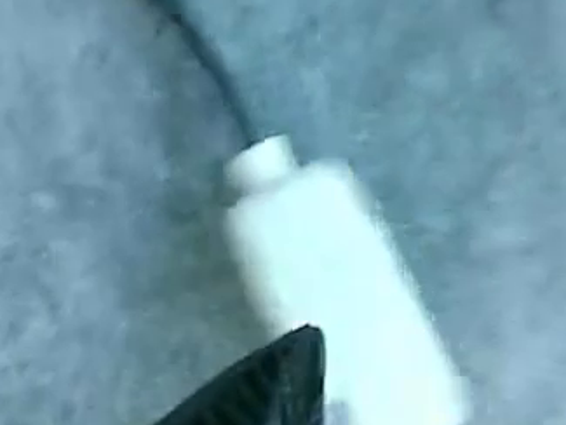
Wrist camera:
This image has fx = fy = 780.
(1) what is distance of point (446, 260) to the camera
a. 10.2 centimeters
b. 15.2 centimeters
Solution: b
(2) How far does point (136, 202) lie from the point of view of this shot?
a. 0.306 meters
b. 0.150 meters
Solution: b
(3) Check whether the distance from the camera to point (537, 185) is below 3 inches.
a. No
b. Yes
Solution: a
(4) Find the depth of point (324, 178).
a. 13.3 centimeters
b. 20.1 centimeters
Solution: a
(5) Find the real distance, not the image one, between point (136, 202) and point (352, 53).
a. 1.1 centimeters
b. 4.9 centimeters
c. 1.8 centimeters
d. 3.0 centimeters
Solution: b
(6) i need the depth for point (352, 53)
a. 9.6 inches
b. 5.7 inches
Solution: b
